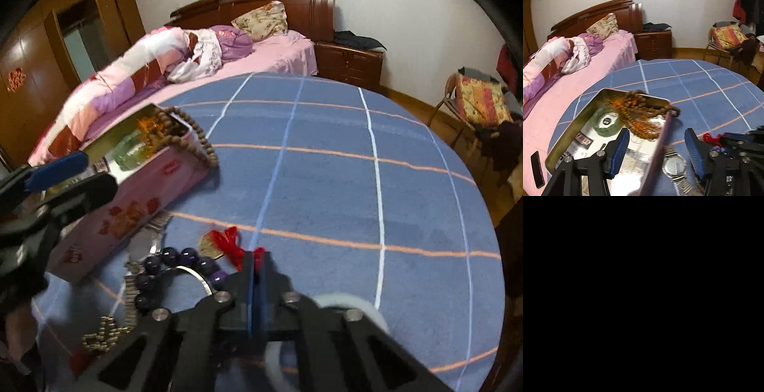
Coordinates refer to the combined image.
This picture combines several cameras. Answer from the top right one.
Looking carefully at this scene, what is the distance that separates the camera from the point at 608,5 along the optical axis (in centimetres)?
136.6

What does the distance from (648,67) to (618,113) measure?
0.20m

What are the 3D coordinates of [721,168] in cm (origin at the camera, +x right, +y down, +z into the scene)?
(4.8, 4.5, 5.3)

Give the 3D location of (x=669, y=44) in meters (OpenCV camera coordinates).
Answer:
(0.363, -0.774, 1.546)

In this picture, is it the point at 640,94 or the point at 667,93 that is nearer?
the point at 640,94

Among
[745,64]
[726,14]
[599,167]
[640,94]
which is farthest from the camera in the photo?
[726,14]

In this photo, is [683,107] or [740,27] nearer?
[683,107]

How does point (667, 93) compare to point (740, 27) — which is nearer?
point (667, 93)

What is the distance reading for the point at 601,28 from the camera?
54.29 inches

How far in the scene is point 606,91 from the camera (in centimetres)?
23.9

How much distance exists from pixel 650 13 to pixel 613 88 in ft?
6.14

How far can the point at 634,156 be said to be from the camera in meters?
0.17

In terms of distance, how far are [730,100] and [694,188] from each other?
216mm

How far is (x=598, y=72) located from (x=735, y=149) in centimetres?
80.2

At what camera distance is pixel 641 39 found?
60.67 inches

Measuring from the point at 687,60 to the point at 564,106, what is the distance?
607mm

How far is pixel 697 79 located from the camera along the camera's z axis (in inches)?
11.60

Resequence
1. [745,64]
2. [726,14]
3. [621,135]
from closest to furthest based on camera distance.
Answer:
1. [621,135]
2. [745,64]
3. [726,14]

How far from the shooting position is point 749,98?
21.3 centimetres

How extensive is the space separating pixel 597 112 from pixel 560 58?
0.86 m

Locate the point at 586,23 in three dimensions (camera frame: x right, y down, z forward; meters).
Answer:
(-0.982, -1.214, 1.500)

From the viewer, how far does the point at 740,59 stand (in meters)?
0.89

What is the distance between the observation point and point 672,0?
4.484 ft
